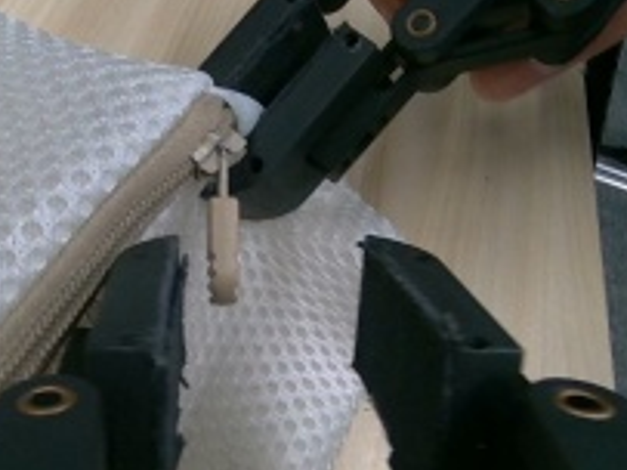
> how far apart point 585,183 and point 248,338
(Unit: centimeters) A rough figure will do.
I'd say 15 centimeters.
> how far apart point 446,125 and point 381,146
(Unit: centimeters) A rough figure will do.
I'd say 3 centimeters.
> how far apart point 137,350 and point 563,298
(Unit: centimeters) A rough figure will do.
I'd say 17 centimeters.
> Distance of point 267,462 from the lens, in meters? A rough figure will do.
It's roughly 0.14 meters from the lens.
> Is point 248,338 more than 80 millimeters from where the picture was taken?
yes
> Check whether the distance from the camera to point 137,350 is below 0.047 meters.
no
